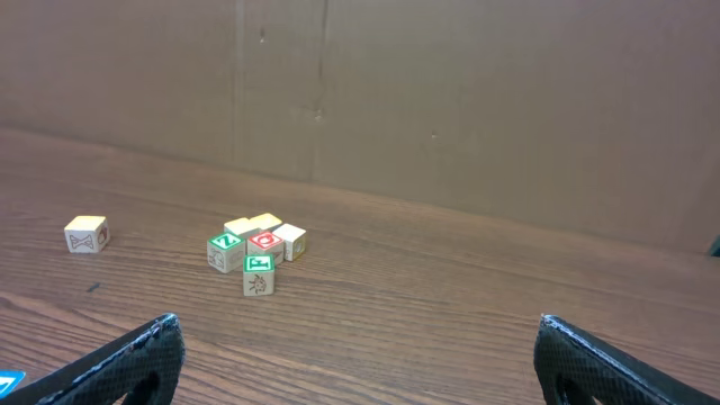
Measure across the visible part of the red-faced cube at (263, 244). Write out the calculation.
Actual size ≈ 4.2 cm
Edge pixels: (248, 239), (283, 252)
Size in the image = √((283 - 248)² + (252 - 239)²) = 37 px
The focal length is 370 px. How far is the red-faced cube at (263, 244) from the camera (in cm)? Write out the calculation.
Distance = focal length · actual size / size in the image = 370 · 4.2 / 37 = 42.0 cm
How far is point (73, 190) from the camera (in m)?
0.525
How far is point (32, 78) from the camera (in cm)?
69.0
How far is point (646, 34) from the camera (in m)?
0.486
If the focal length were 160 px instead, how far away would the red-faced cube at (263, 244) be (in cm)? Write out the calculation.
Distance = focal length · actual size / size in the image = 160 · 4.2 / 37 = 18.2 cm
